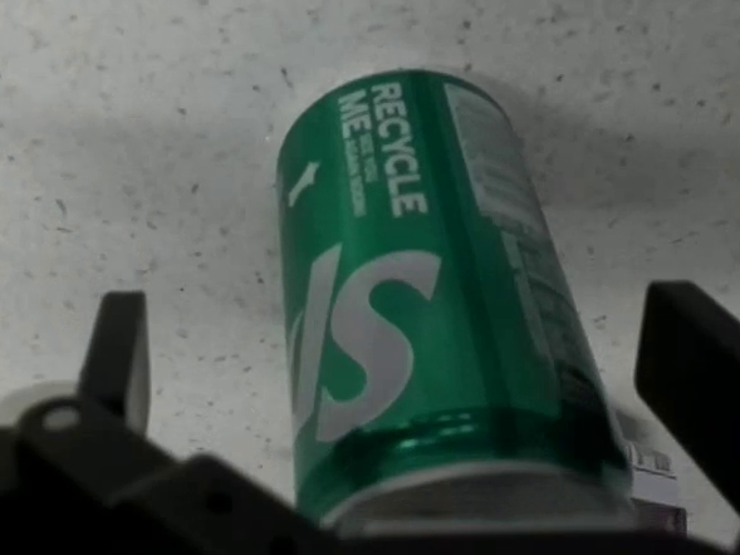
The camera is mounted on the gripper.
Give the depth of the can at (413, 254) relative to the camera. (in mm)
170 mm
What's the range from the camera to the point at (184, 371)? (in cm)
28.6 cm
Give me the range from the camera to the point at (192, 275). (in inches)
10.0 in
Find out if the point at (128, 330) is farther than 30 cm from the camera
no
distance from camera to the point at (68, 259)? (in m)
0.244 m
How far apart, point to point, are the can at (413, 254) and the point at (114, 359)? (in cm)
6.0 cm
